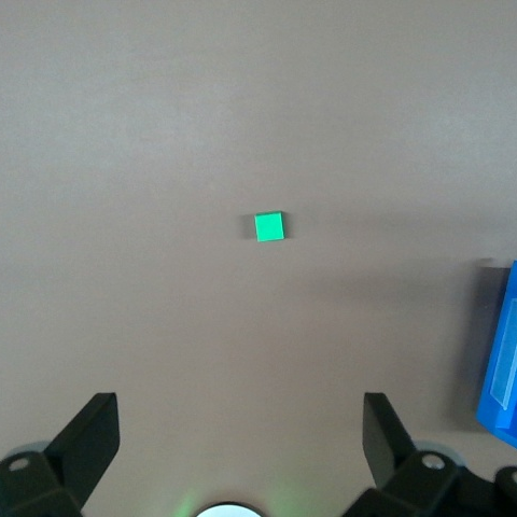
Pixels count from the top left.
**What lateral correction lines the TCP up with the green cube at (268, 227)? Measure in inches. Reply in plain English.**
It's 0.4 in to the right.

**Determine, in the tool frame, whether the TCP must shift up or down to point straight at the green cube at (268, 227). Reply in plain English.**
It's up in the gripper's frame.

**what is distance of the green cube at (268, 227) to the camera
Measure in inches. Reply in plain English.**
About 21.5 in from the camera.

